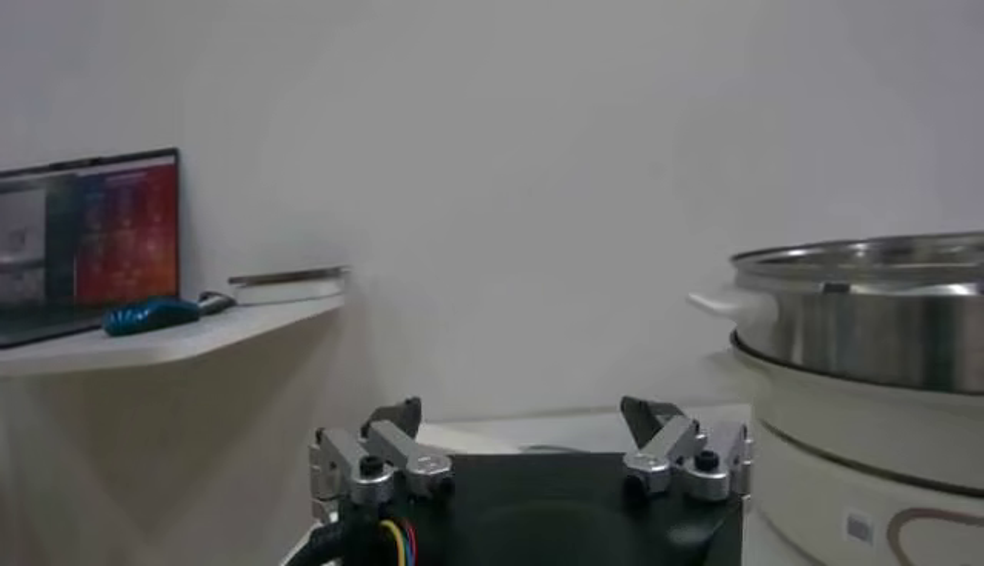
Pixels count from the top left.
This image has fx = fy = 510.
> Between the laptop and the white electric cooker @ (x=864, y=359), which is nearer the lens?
The white electric cooker
